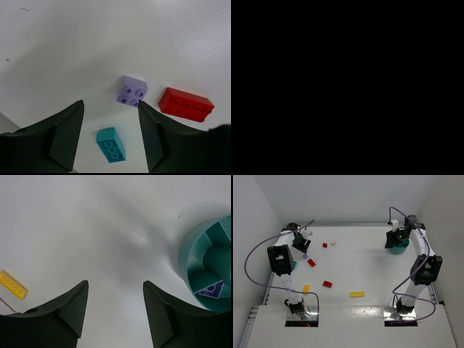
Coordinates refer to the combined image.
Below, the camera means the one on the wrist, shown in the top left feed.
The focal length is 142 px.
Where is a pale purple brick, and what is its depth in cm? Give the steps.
Location: (132, 91)
Endpoints: (127, 104), (136, 79)
Apparent size = sqrt((136 - 127)^2 + (104 - 79)^2) = 27 px
Actual size ≈ 3.6 cm
Distance from the camera = focal length * actual size / apparent size = 142 * 3.6 / 27 = 18.9 cm
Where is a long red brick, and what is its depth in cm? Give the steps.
Location: (186, 104)
Endpoints: (160, 98), (210, 112)
Apparent size = sqrt((210 - 160)^2 + (112 - 98)^2) = 52 px
Actual size ≈ 6.7 cm
Distance from the camera = focal length * actual size / apparent size = 142 * 6.7 / 52 = 18.3 cm
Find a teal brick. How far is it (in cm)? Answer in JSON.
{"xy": [111, 144], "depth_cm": 22.9}
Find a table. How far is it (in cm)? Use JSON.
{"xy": [72, 43], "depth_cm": 16.8}
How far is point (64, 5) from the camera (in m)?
0.147
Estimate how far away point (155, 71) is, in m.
0.183
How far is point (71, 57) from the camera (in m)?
0.177
